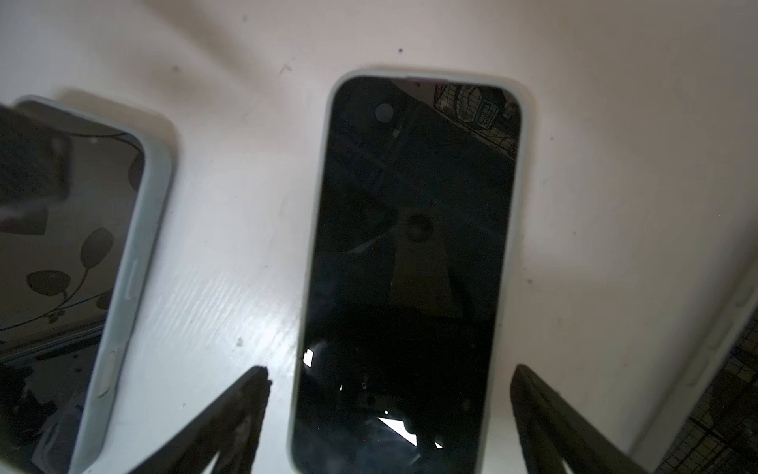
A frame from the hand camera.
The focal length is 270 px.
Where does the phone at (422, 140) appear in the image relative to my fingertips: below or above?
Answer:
The phone at (422, 140) appears above the fingertips in the image.
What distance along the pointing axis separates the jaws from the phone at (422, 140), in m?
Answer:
About 0.044 m along the axis.
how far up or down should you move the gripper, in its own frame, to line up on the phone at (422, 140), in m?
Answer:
It's 0.070 m up.
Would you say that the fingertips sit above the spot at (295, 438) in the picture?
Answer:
Yes.
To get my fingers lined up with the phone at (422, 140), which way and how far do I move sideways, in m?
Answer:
Looks like 0.015 m right.
